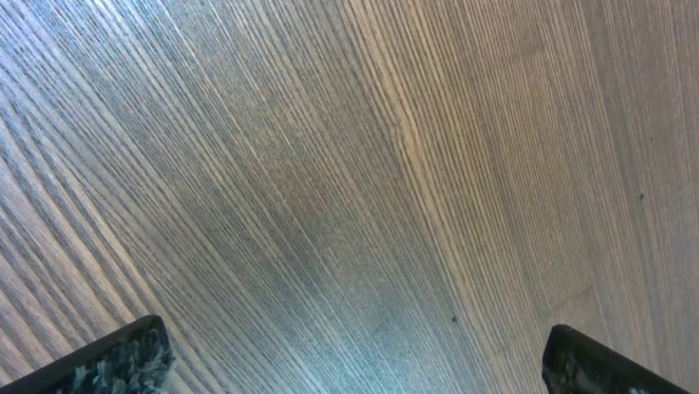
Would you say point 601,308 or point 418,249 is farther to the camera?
point 601,308

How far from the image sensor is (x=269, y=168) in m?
0.17

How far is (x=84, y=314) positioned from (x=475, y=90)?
0.656 ft

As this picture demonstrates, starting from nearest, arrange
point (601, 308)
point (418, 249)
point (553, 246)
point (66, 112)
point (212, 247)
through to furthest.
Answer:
point (66, 112) < point (212, 247) < point (418, 249) < point (553, 246) < point (601, 308)

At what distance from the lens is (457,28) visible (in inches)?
7.36

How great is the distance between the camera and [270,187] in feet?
0.56

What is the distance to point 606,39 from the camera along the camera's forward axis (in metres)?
0.22

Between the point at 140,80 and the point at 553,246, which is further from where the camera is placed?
the point at 553,246

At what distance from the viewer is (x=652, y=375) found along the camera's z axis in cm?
6.6

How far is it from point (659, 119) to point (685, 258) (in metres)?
0.12

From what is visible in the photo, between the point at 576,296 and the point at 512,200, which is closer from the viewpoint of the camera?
the point at 512,200

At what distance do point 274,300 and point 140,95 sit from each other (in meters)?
0.10

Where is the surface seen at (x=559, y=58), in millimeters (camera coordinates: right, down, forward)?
(116, -76, 213)

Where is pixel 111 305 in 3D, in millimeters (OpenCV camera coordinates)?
(-95, 44, 159)

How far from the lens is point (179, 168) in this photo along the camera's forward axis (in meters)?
0.16

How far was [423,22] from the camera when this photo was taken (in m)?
0.18

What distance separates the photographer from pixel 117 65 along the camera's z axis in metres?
0.14

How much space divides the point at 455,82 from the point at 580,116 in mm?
91

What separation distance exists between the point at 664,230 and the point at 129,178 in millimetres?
344

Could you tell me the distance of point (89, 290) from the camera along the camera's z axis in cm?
15.5

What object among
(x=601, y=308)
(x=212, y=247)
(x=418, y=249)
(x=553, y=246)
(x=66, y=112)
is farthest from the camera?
(x=601, y=308)

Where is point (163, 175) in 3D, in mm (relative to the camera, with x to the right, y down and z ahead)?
(-72, -8, 156)

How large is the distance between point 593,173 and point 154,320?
252mm
